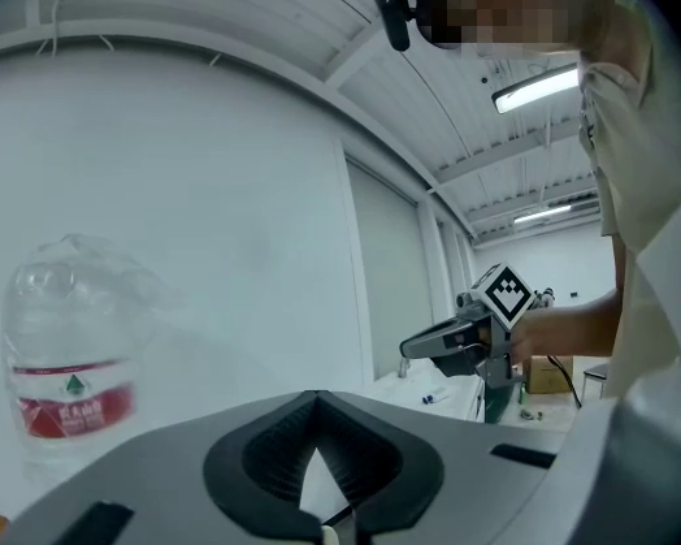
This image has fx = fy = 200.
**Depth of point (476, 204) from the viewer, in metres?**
Approximately 3.384 metres.

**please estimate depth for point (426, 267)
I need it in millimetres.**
Its depth is about 2393 millimetres.

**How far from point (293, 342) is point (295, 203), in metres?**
My estimate is 0.657 metres.

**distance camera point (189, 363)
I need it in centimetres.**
It's roughly 45.8 centimetres from the lens.

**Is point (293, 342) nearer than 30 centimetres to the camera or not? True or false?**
False.

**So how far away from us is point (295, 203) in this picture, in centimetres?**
About 93.2 centimetres.

